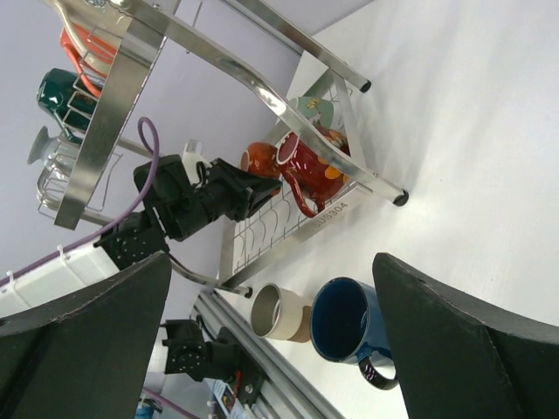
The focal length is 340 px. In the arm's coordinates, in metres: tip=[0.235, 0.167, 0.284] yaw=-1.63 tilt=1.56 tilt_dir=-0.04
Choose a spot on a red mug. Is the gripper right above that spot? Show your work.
Red mug: pixel (313, 179)
Going straight down, the gripper lands at: (539, 364)
Error right in the image ≈ -0.141 m
Error up in the image ≈ 0.261 m
Image right, in the arm's axes = (cos(yaw), sin(yaw)) = (cos(-1.63), sin(-1.63)) = (-0.059, -0.998)
Image up, in the arm's axes = (-sin(yaw), cos(yaw)) = (0.998, -0.059)
Move = error right * image right + error up * image up = -0.141 * (-0.059, -0.998) + 0.261 * (0.998, -0.059) = (0.269, 0.125) m
Goal = tip + move = (0.235, 0.167) + (0.269, 0.125) = (0.504, 0.292) m
Distance to move = sqrt(0.269^2 + 0.125^2) = 0.297 m
Lined up (within 0.02 m)? 0.297 >= 0.02, so no
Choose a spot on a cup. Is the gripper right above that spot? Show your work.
Cup: pixel (280, 313)
Going straight down, the gripper lands at: (539, 364)
Error right in the image ≈ -0.245 m
Error up in the image ≈ 0.104 m
Image right, in the arm's axes = (cos(yaw), sin(yaw)) = (cos(-1.63), sin(-1.63)) = (-0.059, -0.998)
Image up, in the arm's axes = (-sin(yaw), cos(yaw)) = (0.998, -0.059)
Move = error right * image right + error up * image up = -0.245 * (-0.059, -0.998) + 0.104 * (0.998, -0.059) = (0.118, 0.238) m
Goal = tip + move = (0.235, 0.167) + (0.118, 0.238) = (0.353, 0.405) m
Distance to move = sqrt(0.118^2 + 0.238^2) = 0.266 m
Lined up (within 0.02 m)? 0.266 >= 0.02, so no
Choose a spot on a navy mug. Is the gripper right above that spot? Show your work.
Navy mug: pixel (348, 332)
Going straight down, the gripper lands at: (539, 364)
Error right in the image ≈ -0.175 m
Error up in the image ≈ 0.071 m
Image right, in the arm's axes = (cos(yaw), sin(yaw)) = (cos(-1.63), sin(-1.63)) = (-0.059, -0.998)
Image up, in the arm's axes = (-sin(yaw), cos(yaw)) = (0.998, -0.059)
Move = error right * image right + error up * image up = -0.175 * (-0.059, -0.998) + 0.071 * (0.998, -0.059) = (0.081, 0.170) m
Goal = tip + move = (0.235, 0.167) + (0.081, 0.170) = (0.316, 0.337) m
Distance to move = sqrt(0.081^2 + 0.170^2) = 0.188 m
Lined up (within 0.02 m)? 0.188 >= 0.02, so no
